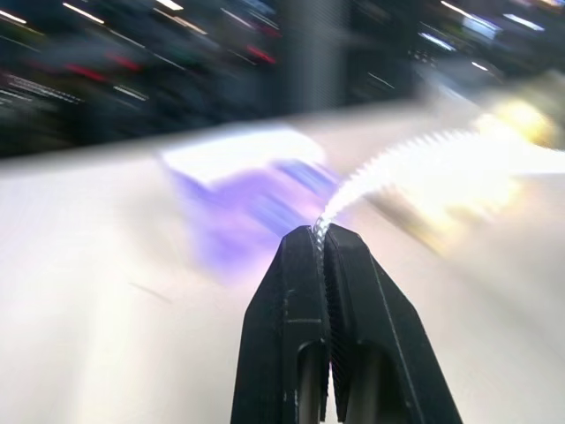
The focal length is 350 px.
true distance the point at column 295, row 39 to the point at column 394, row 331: 0.87 meters.
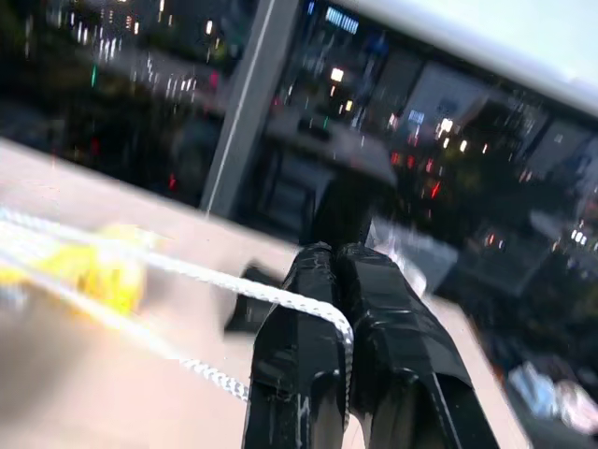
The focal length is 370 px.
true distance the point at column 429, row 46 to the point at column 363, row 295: 0.92 meters.
